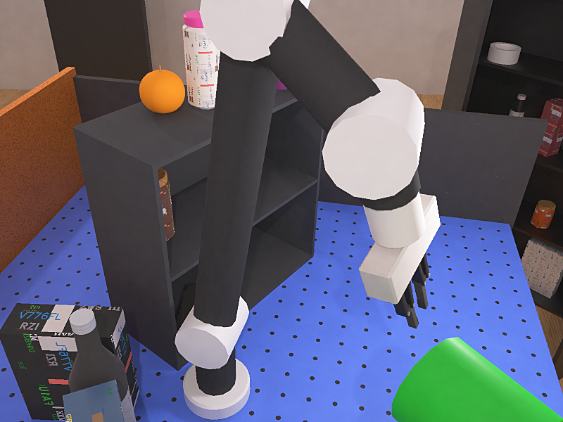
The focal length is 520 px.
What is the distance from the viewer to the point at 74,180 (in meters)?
1.463

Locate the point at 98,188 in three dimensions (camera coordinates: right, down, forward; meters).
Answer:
(-0.298, -0.037, 0.855)

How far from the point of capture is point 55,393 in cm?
84.2

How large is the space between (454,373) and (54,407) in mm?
692

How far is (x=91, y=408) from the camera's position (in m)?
0.659

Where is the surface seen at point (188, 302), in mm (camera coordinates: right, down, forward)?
(-196, 191, 1101)

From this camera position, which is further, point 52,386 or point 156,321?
point 156,321

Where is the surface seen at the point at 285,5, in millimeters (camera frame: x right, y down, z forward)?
(4, -195, 496)

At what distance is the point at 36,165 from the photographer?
1280 millimetres

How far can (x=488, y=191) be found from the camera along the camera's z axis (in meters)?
1.359

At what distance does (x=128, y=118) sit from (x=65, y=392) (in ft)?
1.488

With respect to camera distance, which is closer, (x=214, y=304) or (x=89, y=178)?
(x=214, y=304)

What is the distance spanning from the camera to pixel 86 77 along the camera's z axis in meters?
1.389

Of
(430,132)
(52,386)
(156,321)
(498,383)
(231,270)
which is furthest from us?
(430,132)

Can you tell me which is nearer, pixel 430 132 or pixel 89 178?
pixel 89 178

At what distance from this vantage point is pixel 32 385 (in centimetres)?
83.2

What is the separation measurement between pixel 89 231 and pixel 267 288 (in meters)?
0.496

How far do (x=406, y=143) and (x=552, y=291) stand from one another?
1978 millimetres

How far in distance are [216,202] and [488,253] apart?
872 mm

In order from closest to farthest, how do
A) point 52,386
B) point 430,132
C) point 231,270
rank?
point 231,270, point 52,386, point 430,132

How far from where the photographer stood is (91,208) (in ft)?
2.970

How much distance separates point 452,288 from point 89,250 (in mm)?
855

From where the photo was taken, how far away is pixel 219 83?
1.909ft
